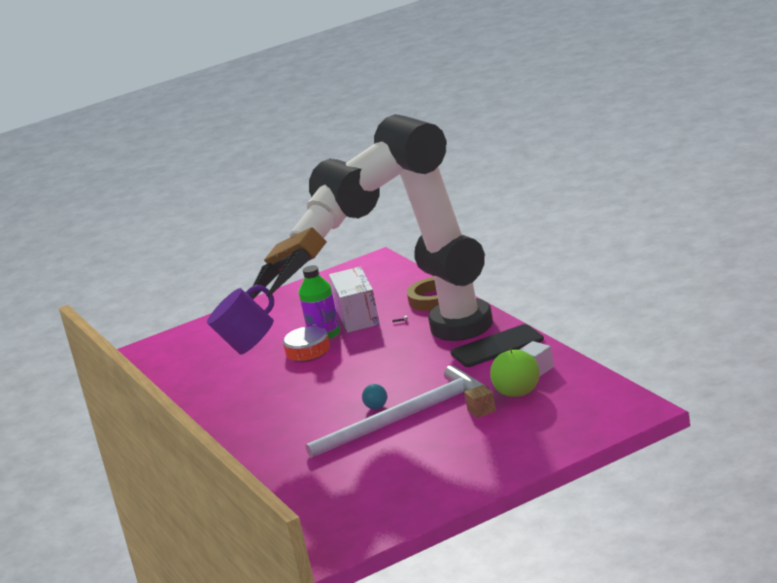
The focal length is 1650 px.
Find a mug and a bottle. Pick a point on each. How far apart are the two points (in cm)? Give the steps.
Mug: pixel (242, 319), depth ≈ 274.6 cm
Bottle: pixel (318, 302), depth ≈ 310.6 cm
Difference across the image ≈ 11.4 cm
Depth difference = 310.6 - 274.6 = 36.0 cm
Straight-line distance = √(difference across the image² + depth difference²) = √(11.4² + 36.0²) = 37.8 cm
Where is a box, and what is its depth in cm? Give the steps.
Position in the image: (354, 299)
Edge pixels: (335, 304), (373, 294)
Size in the image = √((373 - 335)² + (304 - 294)²) = 39 px
Actual size ≈ 7.6 cm
Distance from the camera = focal length · actual size / size in the image = 1650 · 7.6 / 39 = 321.5 cm
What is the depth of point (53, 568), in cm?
378.4
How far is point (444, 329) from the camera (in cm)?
302.9
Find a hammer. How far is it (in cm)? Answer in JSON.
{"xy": [395, 412], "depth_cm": 277.9}
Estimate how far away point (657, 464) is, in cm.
372.5
